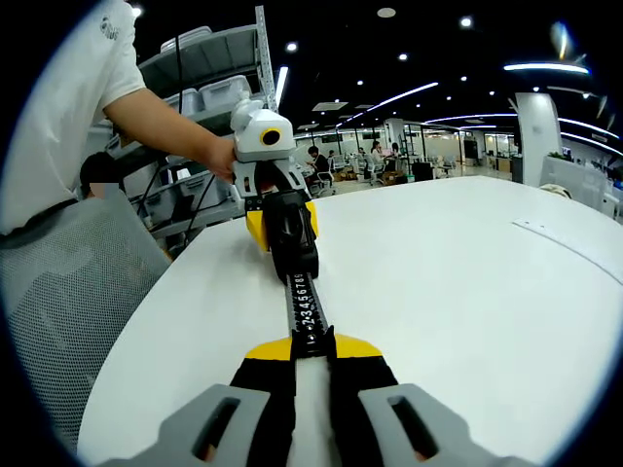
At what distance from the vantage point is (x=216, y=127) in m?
1.030

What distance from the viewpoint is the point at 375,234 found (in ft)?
0.927

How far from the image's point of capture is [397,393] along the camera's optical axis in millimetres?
50

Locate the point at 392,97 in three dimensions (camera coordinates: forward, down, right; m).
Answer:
(3.901, -3.524, 1.918)

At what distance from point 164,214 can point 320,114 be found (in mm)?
5075

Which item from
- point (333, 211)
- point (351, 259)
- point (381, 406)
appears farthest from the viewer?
point (333, 211)

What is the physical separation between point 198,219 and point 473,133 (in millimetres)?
6686

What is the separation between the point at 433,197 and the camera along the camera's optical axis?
17.27 inches

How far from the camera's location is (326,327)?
128 mm

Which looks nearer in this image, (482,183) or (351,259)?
(351,259)

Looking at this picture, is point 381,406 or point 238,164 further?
point 238,164

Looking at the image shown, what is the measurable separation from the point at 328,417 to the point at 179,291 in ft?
0.756

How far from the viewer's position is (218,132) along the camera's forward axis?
1.152 m

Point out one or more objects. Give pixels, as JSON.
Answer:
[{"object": "grey mesh chair", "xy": [69, 292]}]

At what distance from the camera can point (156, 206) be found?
43.74 inches

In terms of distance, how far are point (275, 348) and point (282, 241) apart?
114 millimetres

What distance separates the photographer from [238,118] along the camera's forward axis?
0.754 ft

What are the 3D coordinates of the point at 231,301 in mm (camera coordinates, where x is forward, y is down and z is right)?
(188, 59, -83)
